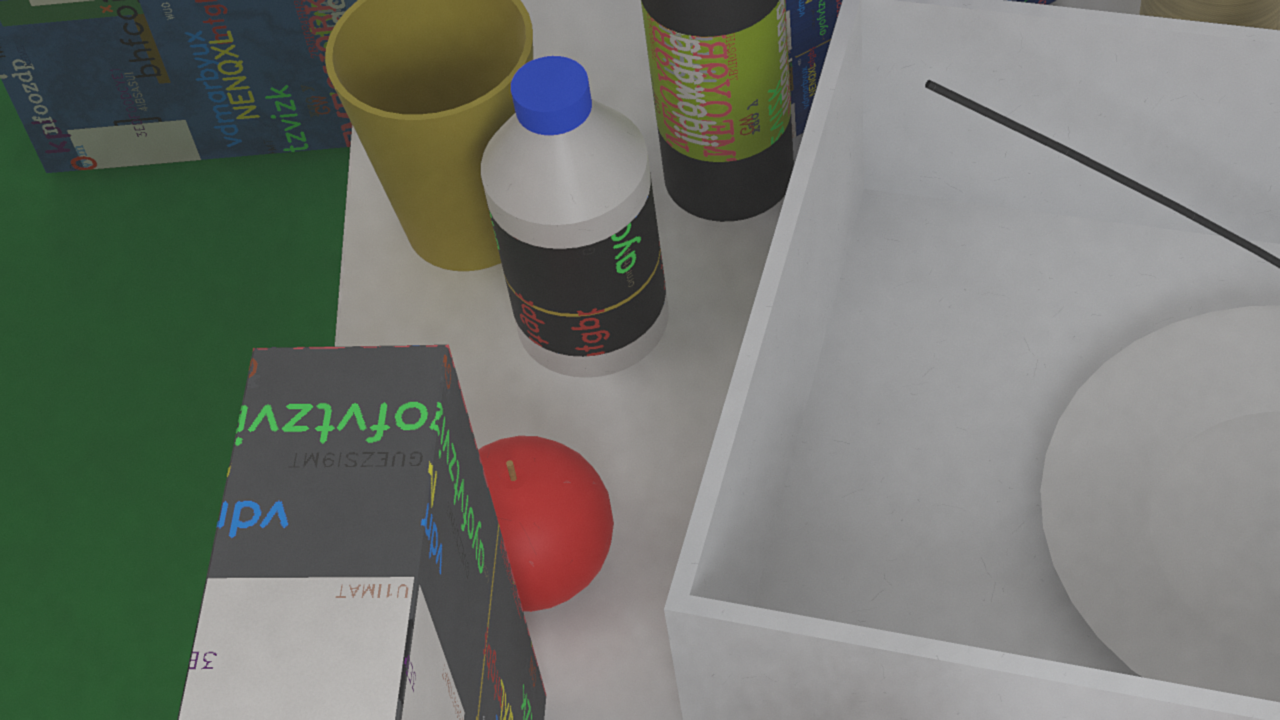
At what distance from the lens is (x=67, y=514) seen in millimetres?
1938

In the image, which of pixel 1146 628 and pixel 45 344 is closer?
pixel 1146 628

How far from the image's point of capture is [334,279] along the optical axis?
2.081 metres

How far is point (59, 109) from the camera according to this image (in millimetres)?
2130

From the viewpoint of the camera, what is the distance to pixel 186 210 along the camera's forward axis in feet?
7.080

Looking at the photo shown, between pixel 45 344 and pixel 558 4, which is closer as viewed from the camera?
pixel 558 4

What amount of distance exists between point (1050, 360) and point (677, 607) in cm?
26.0

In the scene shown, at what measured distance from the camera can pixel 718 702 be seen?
71.9 centimetres

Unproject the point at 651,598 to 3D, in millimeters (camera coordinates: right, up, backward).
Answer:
(5, -94, -817)

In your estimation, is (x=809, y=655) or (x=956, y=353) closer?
(x=809, y=655)

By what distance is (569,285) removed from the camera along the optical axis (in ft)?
2.744

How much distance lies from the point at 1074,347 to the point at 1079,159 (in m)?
0.109

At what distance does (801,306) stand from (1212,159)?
7.57 inches

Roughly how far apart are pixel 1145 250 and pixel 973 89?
10.8cm

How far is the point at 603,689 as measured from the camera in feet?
2.608

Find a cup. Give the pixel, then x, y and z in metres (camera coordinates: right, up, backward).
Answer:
(428,78), at (-0.094, 0.125, -0.920)

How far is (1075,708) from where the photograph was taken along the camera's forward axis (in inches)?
25.85

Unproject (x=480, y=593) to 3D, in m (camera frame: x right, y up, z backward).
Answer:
(-0.051, -0.075, -0.663)
